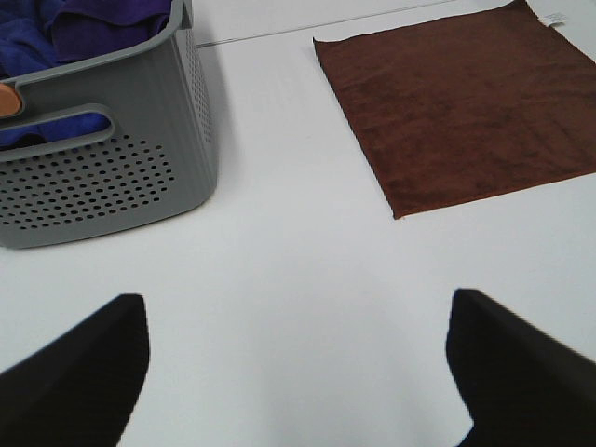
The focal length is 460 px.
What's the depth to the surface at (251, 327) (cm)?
39.3 centimeters
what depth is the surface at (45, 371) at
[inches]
3.2 inches
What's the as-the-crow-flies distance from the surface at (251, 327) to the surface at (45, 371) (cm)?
32.2 centimeters
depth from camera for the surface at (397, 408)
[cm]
34.2 centimeters
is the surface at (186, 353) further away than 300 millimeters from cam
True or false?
true
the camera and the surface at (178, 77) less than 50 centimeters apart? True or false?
true
